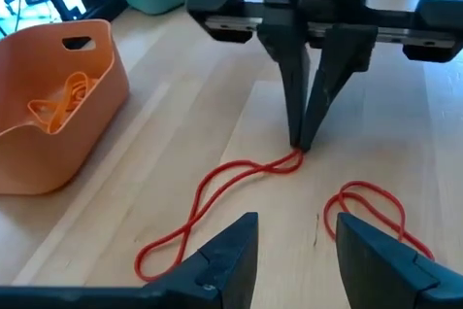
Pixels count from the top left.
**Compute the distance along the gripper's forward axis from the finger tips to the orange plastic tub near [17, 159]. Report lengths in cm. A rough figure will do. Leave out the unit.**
8

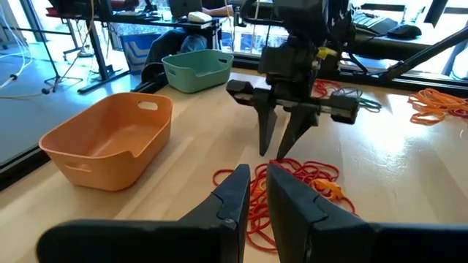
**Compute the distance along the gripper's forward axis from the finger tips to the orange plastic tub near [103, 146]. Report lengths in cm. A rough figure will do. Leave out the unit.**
21

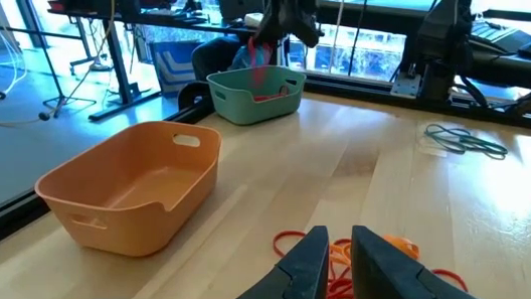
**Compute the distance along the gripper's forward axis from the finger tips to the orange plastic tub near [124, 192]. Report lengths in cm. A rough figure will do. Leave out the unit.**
22

